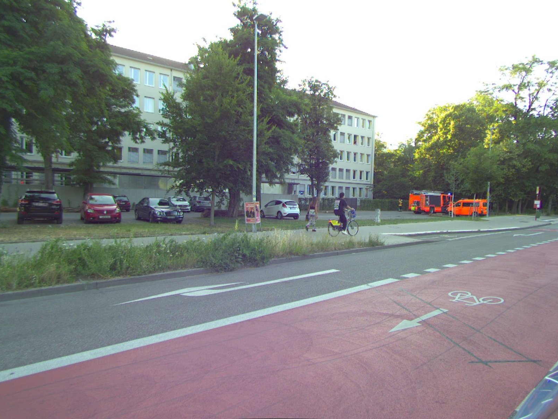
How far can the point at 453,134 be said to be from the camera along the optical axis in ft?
186

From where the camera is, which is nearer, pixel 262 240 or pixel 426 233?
pixel 262 240

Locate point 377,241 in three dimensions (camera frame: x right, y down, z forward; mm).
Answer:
(3486, 1079, 12281)

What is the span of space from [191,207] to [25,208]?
62.5ft

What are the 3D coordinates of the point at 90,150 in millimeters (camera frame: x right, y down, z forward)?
(-15436, -4630, 28242)

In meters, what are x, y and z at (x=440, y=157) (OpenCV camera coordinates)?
(27.85, -8.62, 59.80)

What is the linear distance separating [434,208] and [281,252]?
145 feet

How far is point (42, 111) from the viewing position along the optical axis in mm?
12758

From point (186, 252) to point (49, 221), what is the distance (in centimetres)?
1383

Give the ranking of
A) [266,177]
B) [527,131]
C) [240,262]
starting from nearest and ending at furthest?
[240,262] < [266,177] < [527,131]

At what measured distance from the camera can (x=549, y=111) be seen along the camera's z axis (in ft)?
158

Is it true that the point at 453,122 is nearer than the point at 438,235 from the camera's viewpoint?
No

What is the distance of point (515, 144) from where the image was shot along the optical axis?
4471 cm

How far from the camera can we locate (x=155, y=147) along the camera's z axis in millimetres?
44785

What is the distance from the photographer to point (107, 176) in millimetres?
33506

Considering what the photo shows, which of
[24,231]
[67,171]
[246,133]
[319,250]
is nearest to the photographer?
[319,250]

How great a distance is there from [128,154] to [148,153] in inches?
92.4

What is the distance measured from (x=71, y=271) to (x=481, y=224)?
24.7 meters

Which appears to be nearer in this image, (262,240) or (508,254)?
(262,240)

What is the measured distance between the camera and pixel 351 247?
11.2m

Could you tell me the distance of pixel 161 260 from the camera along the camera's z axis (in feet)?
24.2

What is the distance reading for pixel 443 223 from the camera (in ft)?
76.4

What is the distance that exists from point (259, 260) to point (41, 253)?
457 cm
